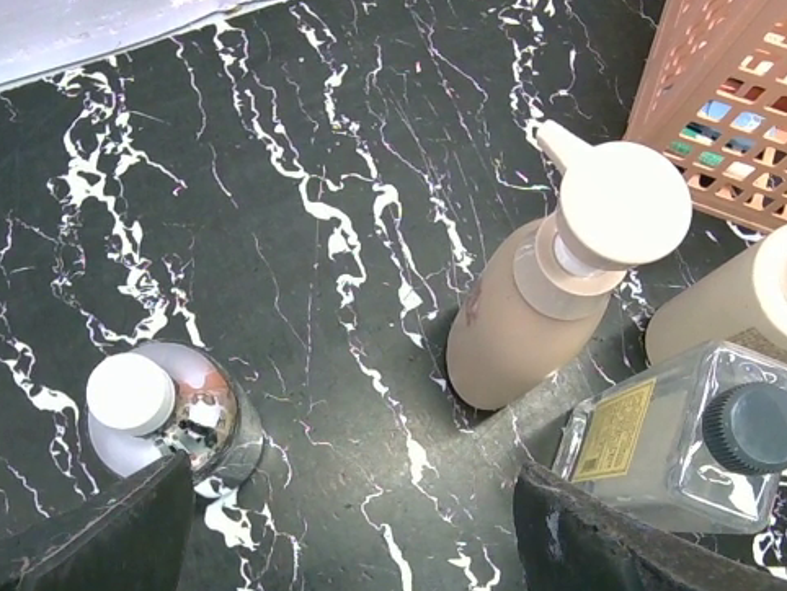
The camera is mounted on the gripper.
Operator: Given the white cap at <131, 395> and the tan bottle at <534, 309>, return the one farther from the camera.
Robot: The tan bottle is deeper.
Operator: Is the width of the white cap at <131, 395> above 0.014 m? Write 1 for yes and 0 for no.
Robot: 1
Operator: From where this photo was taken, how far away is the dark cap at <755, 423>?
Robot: 24.0 cm.
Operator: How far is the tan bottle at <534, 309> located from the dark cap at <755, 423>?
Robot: Roughly 9.9 cm in a straight line.
